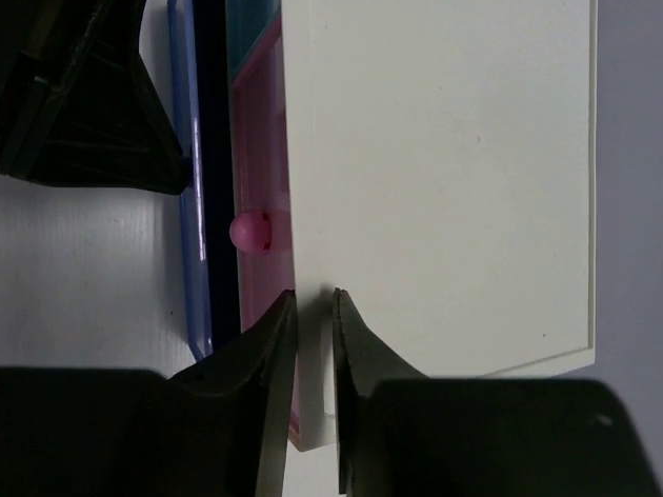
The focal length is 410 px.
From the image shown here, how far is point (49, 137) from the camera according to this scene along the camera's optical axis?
159 millimetres

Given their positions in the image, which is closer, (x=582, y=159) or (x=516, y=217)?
(x=516, y=217)

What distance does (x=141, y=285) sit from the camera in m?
0.263

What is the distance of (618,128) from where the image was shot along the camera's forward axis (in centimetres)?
38.3

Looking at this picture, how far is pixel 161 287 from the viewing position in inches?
10.59

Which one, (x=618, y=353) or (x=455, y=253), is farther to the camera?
(x=618, y=353)

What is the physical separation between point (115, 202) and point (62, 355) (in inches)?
3.83

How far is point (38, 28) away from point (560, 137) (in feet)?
0.759

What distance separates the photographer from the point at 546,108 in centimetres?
21.2

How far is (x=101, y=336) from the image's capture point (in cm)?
25.4

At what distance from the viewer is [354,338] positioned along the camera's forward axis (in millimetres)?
98

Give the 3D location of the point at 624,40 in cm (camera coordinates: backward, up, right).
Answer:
(-37.9, 19.2, 27.1)

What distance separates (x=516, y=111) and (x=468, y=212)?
6.0 centimetres

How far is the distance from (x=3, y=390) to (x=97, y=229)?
9.80 inches

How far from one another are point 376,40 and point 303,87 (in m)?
0.046

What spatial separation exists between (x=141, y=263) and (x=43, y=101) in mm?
139

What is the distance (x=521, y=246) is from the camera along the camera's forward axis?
205mm

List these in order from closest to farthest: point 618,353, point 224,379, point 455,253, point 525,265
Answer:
1. point 224,379
2. point 455,253
3. point 525,265
4. point 618,353

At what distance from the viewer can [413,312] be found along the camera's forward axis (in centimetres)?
17.3

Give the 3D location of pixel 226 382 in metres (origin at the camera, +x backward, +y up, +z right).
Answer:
(-0.070, -0.023, -0.018)

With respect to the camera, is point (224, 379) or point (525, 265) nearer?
point (224, 379)

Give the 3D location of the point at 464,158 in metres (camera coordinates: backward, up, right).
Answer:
(-0.186, 0.040, 0.060)

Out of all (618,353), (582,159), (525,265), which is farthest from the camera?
(618,353)
